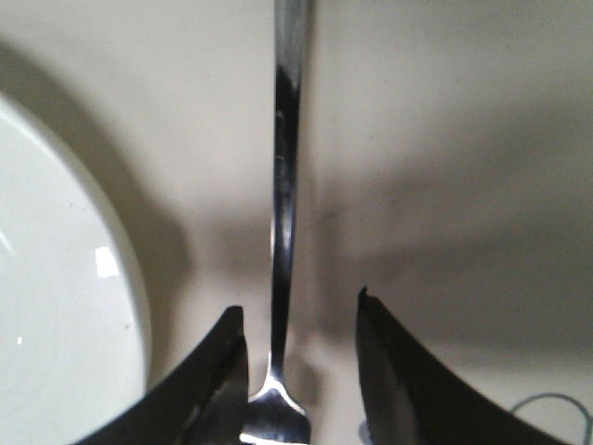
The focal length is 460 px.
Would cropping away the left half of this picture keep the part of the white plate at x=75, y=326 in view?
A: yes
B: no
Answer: B
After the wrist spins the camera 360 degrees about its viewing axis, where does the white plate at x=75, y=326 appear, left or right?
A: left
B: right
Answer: A
